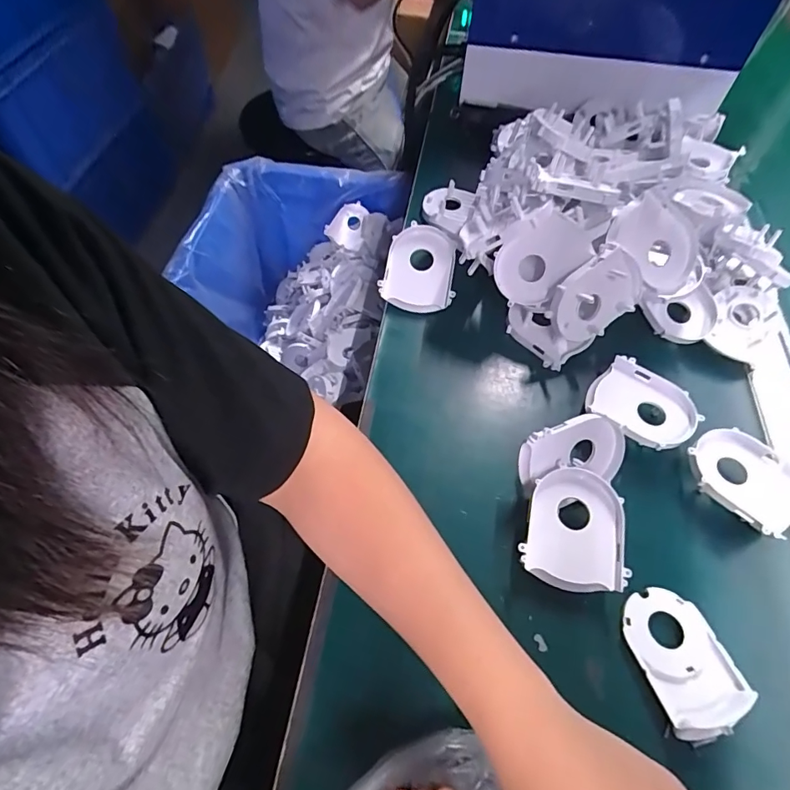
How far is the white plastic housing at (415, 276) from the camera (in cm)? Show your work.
Edges: (415, 221), (415, 313)
Actual size ≈ 9.1 cm
Size in pixels = 313 − 221 = 92 px
Focal length ≈ 470 px
Distance = focal length × actual size ÷ size in pixels = 470 × 9.1 ÷ 92 = 46.5 cm
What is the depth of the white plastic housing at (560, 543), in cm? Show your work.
Edges: (575, 465), (575, 592)
Actual size ≈ 9.2 cm
Size in pixels = 592 − 465 = 127 px
Distance = focal length × actual size ÷ size in pixels = 470 × 9.2 ÷ 127 = 34.0 cm
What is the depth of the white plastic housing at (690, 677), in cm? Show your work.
Edges: (632, 593), (730, 733)
Actual size ≈ 11.3 cm
Size in pixels = √((730 − 632)² + (733 − 593)²) = 171 px
Distance = focal length × actual size ÷ size in pixels = 470 × 11.3 ÷ 171 = 31.1 cm
